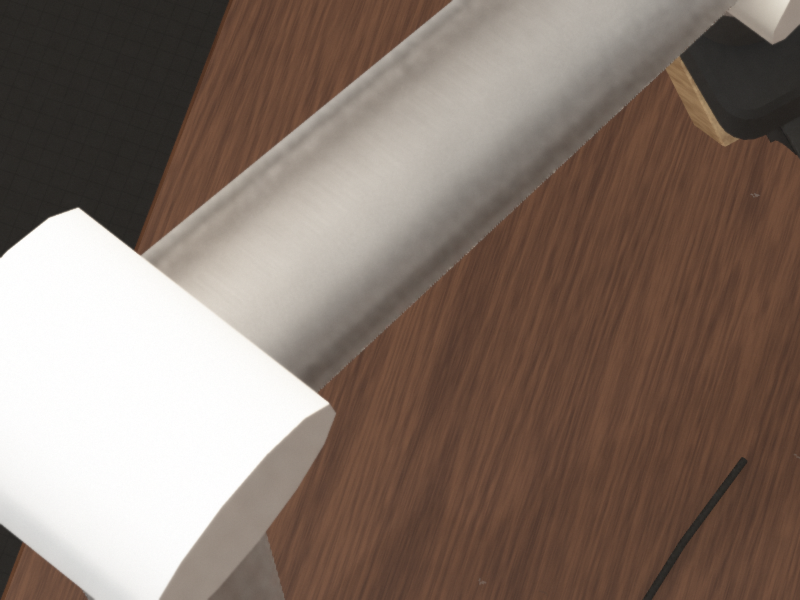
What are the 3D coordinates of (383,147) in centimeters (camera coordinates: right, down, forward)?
(-0.5, -4.3, 96.0)

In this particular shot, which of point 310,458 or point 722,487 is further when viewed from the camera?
point 722,487

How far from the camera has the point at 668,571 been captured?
62.84 inches

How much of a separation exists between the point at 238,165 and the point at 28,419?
80.4 cm

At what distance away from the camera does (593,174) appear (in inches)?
65.71

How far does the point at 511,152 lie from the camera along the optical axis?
995mm

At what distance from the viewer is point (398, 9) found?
1.694 meters

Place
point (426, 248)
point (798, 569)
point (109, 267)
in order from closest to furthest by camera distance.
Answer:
point (109, 267)
point (426, 248)
point (798, 569)

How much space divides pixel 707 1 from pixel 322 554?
22.15 inches

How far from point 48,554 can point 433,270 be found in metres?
0.155

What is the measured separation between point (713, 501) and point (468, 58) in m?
0.644

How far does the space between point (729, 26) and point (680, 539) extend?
397 mm

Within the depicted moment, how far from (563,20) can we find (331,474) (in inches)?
23.87

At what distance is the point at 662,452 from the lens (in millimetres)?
1620

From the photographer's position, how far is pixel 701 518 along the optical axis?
5.269 ft

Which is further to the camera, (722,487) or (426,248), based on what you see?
(722,487)

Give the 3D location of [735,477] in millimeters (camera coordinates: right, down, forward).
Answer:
(159, 84, 1615)

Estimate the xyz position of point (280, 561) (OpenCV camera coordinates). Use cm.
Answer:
(-5.6, 12.2, 158.8)

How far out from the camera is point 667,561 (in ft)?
5.242

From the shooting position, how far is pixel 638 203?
1665 millimetres

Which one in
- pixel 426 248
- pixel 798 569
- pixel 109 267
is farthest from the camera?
pixel 798 569

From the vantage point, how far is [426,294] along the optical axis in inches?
64.59

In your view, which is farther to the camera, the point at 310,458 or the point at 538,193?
the point at 538,193
